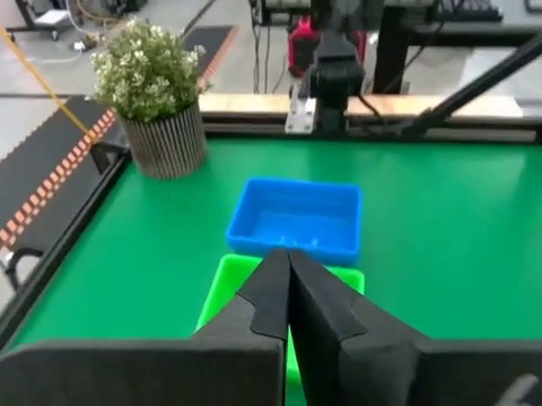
The distance of the surface at (370, 222) from the surface at (519, 129) is about 35.7 centimetres.
Looking at the surface at (288, 294) and the surface at (370, 222), the one further back is the surface at (370, 222).
Going straight from the surface at (259, 346) to the surface at (157, 88) covers 52.3 centimetres.
In this image, the depth of the surface at (519, 129) is roughly 65.3 centimetres.
As the crow flies, the surface at (453, 73) to the surface at (288, 294) is 299.0 centimetres.
When the surface at (453, 73) and the surface at (157, 88) are compared by distance to the camera, the closer is the surface at (157, 88).
